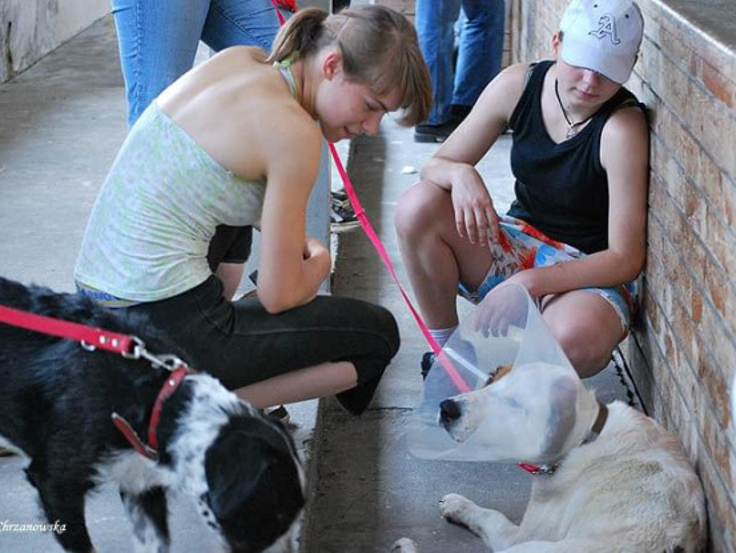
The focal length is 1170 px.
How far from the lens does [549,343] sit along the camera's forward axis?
2.81m

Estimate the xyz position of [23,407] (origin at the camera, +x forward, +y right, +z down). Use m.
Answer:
(2.22, -0.66, 0.25)

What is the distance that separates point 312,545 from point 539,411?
0.67 m

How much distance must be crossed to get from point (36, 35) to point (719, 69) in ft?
25.3

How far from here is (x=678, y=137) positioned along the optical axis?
2900mm

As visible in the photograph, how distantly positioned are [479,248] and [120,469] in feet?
4.97

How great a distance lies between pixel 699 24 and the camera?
2.70m

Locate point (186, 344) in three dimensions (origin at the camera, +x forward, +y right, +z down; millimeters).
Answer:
(2651, -410, 154)

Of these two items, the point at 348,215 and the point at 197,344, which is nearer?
the point at 197,344

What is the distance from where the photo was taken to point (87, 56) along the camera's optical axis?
953 centimetres

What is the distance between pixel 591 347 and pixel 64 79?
6.25 meters

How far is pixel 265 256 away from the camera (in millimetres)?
2573

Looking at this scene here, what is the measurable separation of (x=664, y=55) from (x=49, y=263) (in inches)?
98.3

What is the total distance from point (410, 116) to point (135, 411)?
3.20ft

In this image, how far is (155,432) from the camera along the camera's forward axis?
6.88 feet

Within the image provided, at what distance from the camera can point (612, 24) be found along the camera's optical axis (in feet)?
10.3

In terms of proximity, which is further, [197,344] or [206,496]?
[197,344]

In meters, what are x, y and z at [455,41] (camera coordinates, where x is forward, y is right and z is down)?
(7.40, 0.55, -1.48)

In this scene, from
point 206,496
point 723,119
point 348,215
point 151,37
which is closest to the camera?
point 206,496

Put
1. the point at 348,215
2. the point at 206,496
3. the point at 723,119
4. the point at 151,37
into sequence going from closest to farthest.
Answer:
1. the point at 206,496
2. the point at 723,119
3. the point at 151,37
4. the point at 348,215

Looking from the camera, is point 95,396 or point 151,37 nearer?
point 95,396

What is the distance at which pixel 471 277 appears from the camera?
137 inches

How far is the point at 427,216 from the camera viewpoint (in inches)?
135
